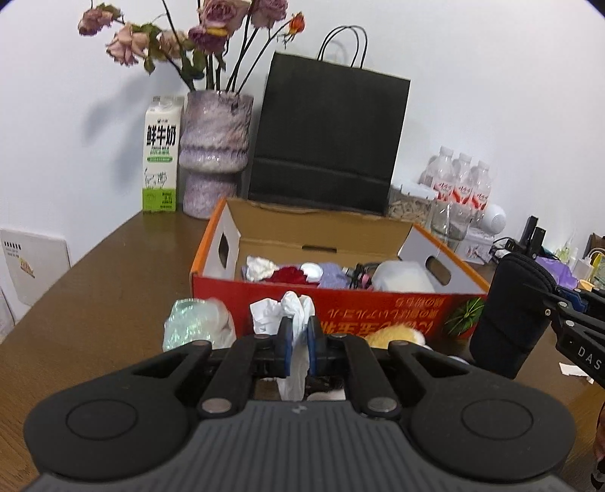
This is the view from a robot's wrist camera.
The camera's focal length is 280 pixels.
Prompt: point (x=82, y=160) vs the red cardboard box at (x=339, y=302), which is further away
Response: Point (x=82, y=160)

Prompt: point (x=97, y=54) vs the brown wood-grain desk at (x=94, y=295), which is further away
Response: Point (x=97, y=54)

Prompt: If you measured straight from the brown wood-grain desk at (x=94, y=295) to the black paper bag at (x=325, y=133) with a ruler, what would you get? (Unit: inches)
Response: 17.4 in

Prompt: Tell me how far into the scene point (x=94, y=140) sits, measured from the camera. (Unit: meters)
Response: 0.534 m

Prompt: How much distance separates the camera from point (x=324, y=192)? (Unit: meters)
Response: 0.515 m

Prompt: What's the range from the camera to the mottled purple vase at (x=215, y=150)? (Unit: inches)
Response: 18.0 in

